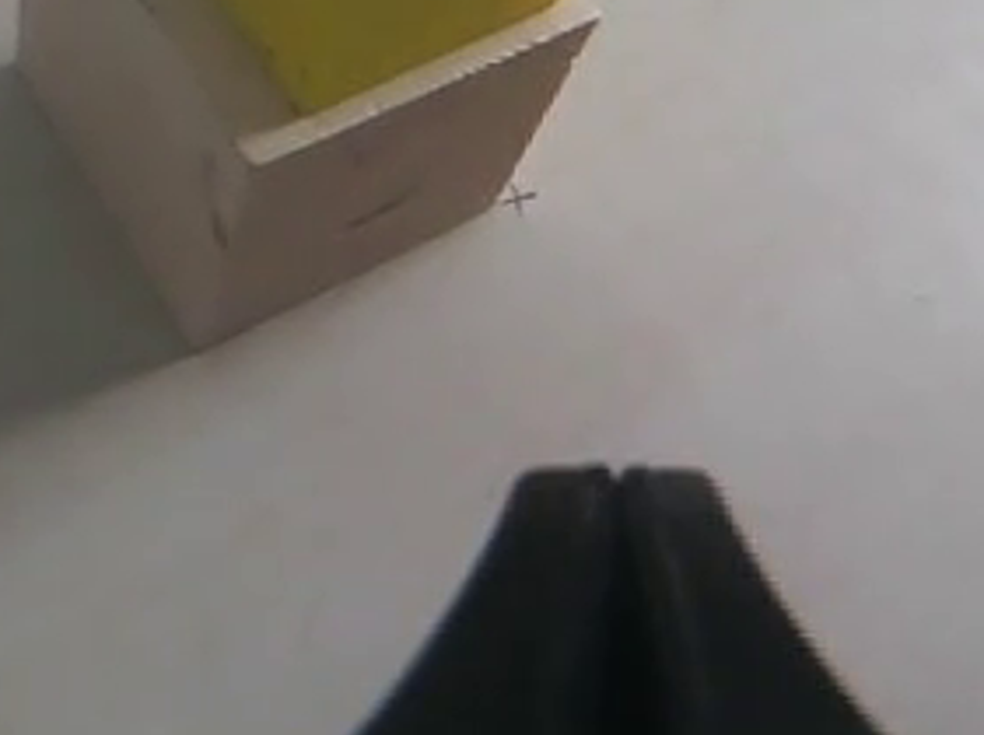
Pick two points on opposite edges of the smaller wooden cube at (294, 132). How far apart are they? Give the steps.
True size ≈ 10.6 cm
Edges: (22, 15), (482, 213)
Size in pixels = √((482 - 22)² + (213 - 15)²) = 501 px
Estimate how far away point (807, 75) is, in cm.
45.2
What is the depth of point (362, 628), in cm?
34.3
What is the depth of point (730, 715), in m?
0.084
